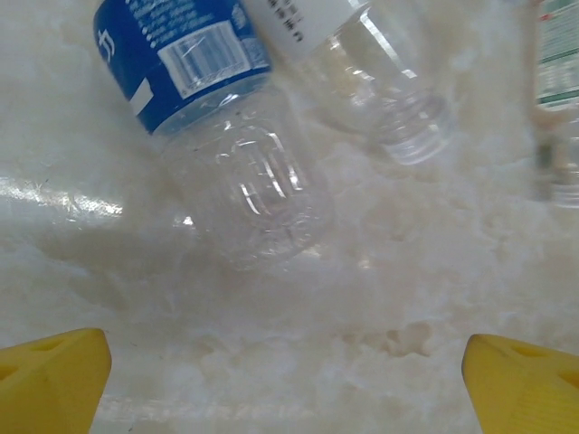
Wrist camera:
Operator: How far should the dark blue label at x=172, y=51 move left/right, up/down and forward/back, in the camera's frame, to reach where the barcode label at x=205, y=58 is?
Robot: 0.5 inches right, then 0.0 inches down, then 0.1 inches forward
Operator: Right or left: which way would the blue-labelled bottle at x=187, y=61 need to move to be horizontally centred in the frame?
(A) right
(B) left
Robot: (A)
